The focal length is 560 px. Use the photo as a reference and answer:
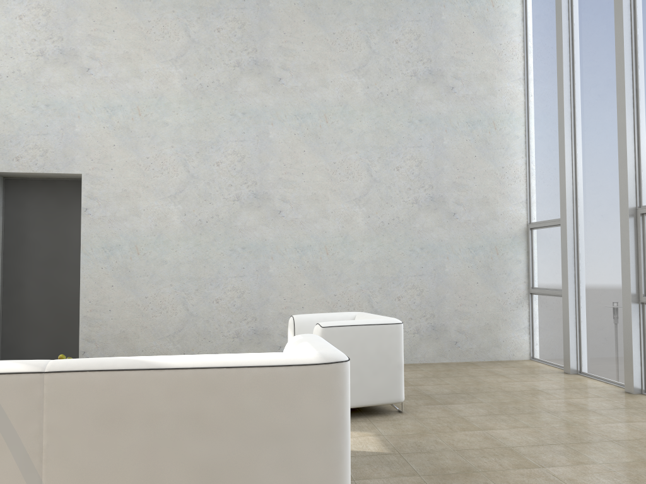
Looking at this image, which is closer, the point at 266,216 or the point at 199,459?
the point at 199,459

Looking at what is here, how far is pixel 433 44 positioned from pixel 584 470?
16.6 feet

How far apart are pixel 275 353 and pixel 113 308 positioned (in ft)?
12.8

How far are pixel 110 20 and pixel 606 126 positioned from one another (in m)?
5.20

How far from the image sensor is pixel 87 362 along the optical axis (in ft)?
7.73

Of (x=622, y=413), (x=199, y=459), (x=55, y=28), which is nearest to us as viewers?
(x=199, y=459)

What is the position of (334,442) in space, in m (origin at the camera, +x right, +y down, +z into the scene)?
(0.05, 0.89, 2.47)

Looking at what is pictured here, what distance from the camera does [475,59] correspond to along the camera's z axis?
6692 millimetres

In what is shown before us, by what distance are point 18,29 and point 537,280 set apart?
250 inches

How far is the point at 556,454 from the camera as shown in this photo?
10.8 feet

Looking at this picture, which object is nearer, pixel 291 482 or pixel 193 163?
pixel 291 482

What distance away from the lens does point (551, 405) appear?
444cm

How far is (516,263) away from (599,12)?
2.80 m

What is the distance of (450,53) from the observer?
664cm

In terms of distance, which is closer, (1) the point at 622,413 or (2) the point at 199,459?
(2) the point at 199,459

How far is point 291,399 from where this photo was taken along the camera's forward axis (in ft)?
8.03

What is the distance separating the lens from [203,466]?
237cm

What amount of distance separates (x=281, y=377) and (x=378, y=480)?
909 mm

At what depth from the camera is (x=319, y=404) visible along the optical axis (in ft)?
8.09

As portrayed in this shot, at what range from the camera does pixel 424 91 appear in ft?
21.5

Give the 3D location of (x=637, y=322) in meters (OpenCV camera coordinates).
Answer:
(2.73, 0.70, 4.85)

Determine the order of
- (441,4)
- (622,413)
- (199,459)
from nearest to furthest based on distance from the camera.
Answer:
(199,459) < (622,413) < (441,4)

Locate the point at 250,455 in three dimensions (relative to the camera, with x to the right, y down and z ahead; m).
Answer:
(-0.31, 0.92, 2.41)
